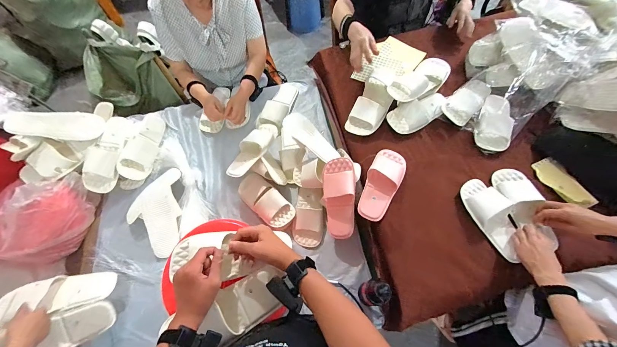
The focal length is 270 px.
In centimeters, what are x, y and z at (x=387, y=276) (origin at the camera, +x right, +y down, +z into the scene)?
(22.1, 28.8, 74.4)

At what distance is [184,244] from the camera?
60.5cm

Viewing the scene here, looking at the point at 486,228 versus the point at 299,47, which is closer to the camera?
the point at 486,228

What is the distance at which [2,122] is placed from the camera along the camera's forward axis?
854 mm

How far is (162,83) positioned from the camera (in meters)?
1.365

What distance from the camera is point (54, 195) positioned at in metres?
0.815

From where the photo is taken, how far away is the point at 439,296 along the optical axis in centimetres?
70.8

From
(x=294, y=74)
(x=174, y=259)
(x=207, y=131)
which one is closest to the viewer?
(x=174, y=259)

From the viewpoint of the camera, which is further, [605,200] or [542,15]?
[542,15]

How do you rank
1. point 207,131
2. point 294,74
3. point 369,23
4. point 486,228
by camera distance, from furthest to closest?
point 294,74, point 369,23, point 207,131, point 486,228

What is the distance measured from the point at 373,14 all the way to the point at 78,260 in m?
1.501

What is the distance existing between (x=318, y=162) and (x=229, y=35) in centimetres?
64.3

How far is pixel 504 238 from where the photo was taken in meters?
0.723

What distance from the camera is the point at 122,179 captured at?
3.192 ft

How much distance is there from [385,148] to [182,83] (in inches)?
37.25

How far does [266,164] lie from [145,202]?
42.7cm

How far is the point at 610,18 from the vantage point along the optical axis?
882 millimetres

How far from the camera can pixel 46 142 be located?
2.886 ft

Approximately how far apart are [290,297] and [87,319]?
0.636m

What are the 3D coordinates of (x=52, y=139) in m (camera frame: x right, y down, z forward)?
(-0.856, -0.114, 0.890)

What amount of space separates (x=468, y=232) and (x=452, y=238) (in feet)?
0.151

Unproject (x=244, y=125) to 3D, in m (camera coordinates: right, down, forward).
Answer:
(-0.260, -0.193, 1.074)

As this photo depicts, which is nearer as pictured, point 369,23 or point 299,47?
point 369,23
